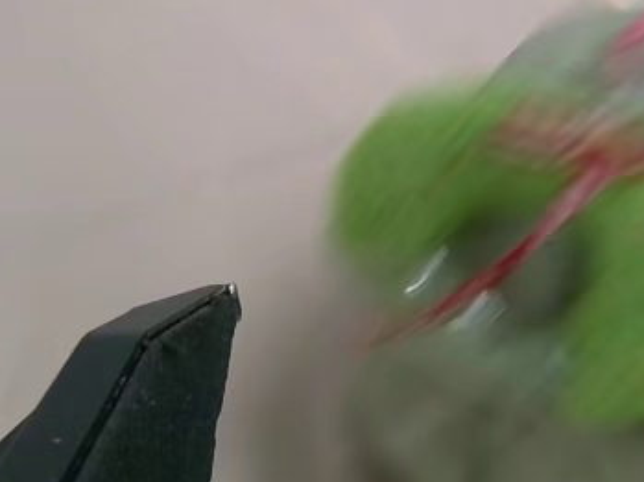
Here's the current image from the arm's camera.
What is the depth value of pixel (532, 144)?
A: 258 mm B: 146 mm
B: 146 mm
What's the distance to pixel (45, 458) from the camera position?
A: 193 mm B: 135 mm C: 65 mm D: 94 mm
C: 65 mm
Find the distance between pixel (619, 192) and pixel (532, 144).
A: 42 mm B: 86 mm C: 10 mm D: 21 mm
D: 21 mm
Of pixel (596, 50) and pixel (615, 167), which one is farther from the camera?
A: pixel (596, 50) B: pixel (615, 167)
A: pixel (596, 50)
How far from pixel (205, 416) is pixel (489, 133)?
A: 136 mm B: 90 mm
B: 90 mm
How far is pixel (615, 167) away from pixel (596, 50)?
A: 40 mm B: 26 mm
A: 40 mm
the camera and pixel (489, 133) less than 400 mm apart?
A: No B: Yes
B: Yes
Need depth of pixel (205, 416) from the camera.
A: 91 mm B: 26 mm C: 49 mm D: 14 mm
A: 91 mm
